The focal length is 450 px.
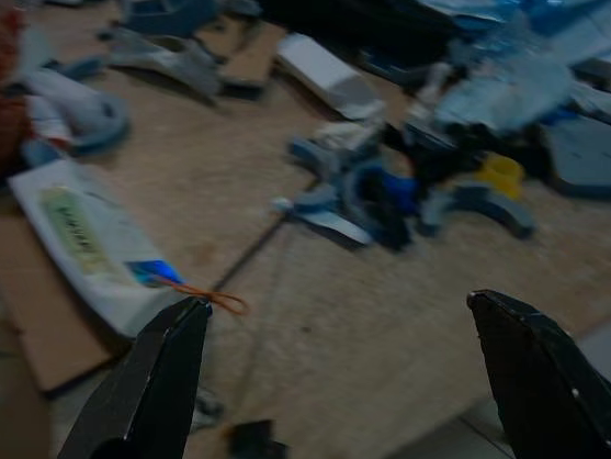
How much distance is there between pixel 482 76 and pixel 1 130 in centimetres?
33.0

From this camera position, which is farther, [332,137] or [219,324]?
[332,137]

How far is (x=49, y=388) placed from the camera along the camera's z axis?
0.622ft

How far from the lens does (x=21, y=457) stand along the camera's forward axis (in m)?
0.170

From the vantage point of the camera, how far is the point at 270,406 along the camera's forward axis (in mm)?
192

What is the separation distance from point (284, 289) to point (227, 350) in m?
0.044

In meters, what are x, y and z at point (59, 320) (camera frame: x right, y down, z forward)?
(-0.116, 0.043, 0.212)

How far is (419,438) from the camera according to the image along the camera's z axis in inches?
7.30

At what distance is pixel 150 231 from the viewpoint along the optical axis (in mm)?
260

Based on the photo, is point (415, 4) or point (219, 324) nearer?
point (219, 324)

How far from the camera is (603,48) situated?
1.338 feet

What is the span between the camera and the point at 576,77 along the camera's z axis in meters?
0.418

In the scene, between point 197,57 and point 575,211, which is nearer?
point 575,211

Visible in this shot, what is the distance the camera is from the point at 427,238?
0.870 feet

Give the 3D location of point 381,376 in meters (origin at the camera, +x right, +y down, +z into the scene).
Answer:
(0.034, 0.066, 0.204)

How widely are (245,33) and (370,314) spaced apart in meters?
0.320

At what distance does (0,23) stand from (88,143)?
8.1cm

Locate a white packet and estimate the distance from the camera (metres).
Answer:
(91, 245), 0.218 metres
